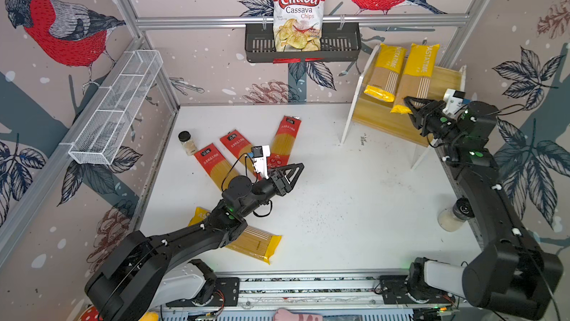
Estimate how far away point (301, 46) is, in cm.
88.6
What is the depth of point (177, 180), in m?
0.998
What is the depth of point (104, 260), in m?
0.793
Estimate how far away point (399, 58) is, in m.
0.877
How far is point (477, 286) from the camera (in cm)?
43.1
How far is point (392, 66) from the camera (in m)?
0.850
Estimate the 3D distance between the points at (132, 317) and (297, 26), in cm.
84.5
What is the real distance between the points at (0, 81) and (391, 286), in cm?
106.4
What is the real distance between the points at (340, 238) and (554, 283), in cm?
52.3
